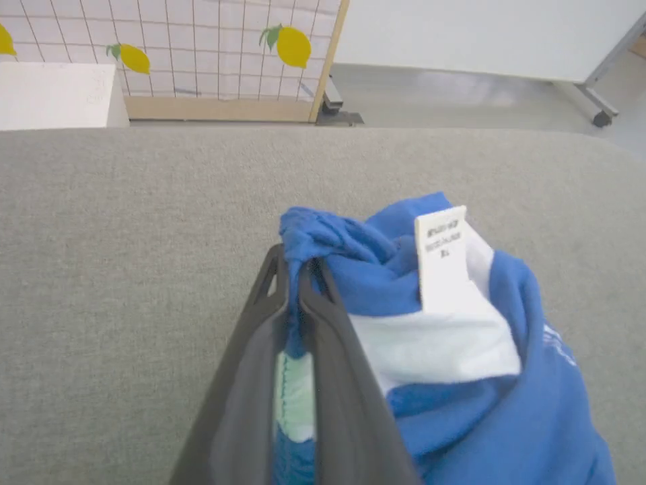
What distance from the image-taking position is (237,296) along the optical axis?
0.194 m

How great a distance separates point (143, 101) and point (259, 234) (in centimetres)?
67.0

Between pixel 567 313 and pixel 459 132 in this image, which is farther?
pixel 459 132

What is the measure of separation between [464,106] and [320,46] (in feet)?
2.118

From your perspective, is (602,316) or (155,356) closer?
(155,356)

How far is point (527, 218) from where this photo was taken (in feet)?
1.029

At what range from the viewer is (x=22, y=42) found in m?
0.515

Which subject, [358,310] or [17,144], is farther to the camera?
[17,144]

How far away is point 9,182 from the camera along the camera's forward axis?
0.194 meters

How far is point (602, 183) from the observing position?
0.394 meters

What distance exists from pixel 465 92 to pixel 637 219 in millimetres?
983

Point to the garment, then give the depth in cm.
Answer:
[457, 376], 10.8 cm

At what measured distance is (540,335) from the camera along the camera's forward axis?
12.9cm

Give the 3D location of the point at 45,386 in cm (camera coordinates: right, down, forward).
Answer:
(-13.3, 7.0, 14.0)

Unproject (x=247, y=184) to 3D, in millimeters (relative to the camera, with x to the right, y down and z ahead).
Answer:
(-59, -46, 249)

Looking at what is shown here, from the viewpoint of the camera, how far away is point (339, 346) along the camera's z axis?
7.1cm

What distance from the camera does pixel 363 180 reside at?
287mm

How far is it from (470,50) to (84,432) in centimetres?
127.3
